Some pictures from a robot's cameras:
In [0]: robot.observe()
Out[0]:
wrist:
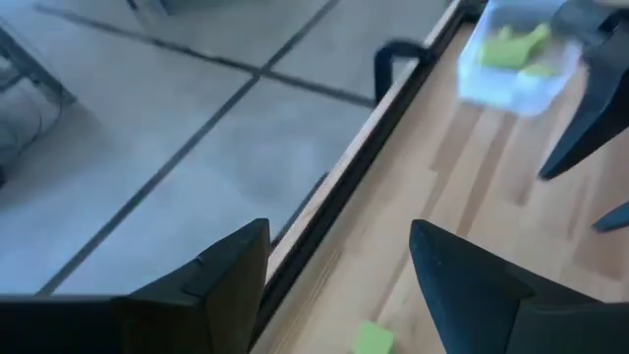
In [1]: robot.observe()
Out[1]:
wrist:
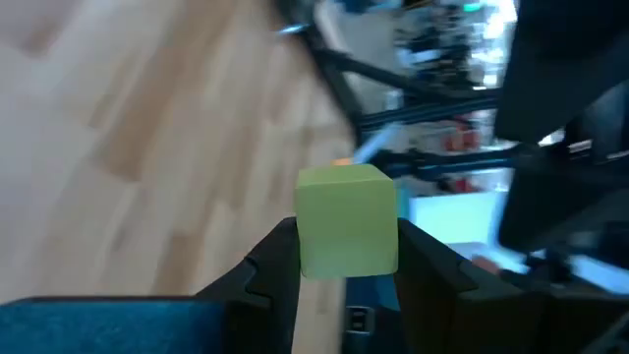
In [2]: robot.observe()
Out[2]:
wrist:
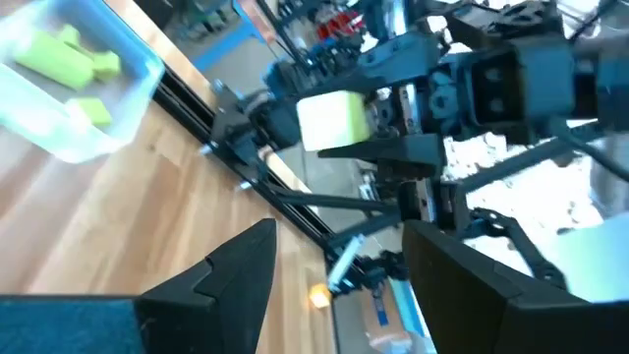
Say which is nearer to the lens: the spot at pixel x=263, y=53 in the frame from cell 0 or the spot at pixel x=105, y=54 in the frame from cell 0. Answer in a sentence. I'd say the spot at pixel x=263, y=53 in the frame from cell 0.
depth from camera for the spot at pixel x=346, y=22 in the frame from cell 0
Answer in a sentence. Its depth is about 7.4ft.
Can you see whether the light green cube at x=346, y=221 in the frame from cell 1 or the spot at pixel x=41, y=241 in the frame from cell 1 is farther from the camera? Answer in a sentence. The spot at pixel x=41, y=241 in the frame from cell 1 is more distant.
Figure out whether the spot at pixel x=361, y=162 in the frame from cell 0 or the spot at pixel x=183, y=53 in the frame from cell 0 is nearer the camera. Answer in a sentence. It looks like the spot at pixel x=361, y=162 in the frame from cell 0 is nearer.
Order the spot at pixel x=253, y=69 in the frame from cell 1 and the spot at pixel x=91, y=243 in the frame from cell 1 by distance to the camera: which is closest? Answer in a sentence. The spot at pixel x=91, y=243 in the frame from cell 1 is closest.
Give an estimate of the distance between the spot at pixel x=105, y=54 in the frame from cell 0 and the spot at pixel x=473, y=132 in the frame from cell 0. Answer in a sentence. My estimate is 10.5ft.
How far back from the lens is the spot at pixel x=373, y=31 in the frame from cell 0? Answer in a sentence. It's about 6.9ft away.
